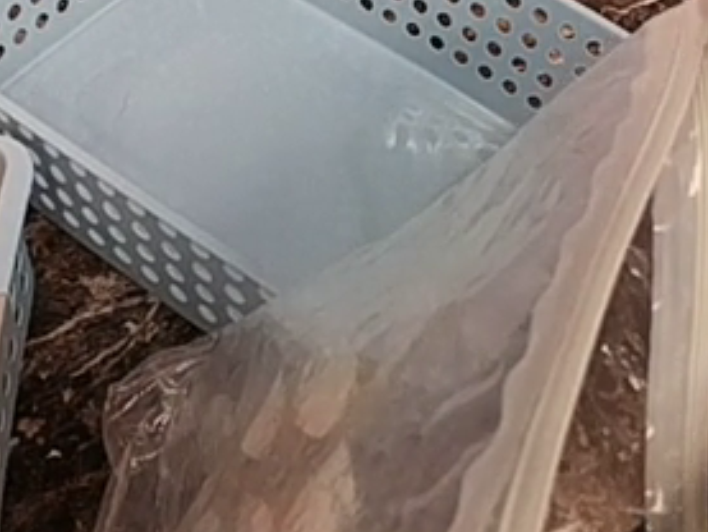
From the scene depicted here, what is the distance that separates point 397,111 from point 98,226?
0.168 meters

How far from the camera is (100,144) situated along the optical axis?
40.4 centimetres

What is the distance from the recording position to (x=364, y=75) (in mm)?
449

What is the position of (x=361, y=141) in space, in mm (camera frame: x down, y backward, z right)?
(-60, -424, 3)

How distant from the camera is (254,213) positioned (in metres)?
0.392

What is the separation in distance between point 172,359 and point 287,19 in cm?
21.7

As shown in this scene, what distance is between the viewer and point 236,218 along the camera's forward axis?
38.9 centimetres

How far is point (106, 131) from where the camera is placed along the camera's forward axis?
1.341ft

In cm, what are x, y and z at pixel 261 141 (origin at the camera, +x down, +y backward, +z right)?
(-5.9, -41.7, -4.4)

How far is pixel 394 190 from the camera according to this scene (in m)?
0.409

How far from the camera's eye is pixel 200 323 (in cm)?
35.1

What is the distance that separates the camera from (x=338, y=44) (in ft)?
1.509

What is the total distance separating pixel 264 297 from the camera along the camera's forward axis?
28.4 centimetres

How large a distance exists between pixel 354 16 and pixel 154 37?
0.106 m

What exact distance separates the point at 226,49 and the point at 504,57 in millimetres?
143

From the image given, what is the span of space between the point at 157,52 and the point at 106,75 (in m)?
0.030

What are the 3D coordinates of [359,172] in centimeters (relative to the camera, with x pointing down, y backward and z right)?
(-4.4, -41.3, 0.2)

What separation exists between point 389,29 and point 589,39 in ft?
0.370
